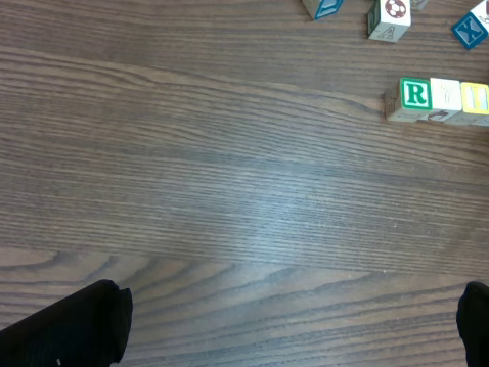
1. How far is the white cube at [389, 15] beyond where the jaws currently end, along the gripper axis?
27.2 centimetres more.
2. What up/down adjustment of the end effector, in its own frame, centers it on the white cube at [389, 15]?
The gripper should go 7.7 centimetres up.
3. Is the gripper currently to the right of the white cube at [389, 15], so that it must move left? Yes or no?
no
